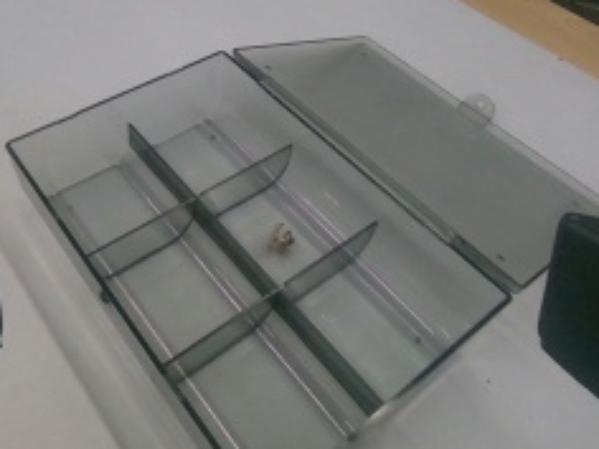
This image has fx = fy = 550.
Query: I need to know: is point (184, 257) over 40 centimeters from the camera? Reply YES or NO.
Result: NO.
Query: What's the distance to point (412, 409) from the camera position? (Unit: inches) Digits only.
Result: 9.4
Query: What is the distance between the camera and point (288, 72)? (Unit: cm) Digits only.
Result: 35.5
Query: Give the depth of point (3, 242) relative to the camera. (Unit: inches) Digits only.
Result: 9.7
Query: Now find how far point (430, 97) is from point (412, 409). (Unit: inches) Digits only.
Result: 7.8
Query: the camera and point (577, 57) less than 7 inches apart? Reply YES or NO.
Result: NO.
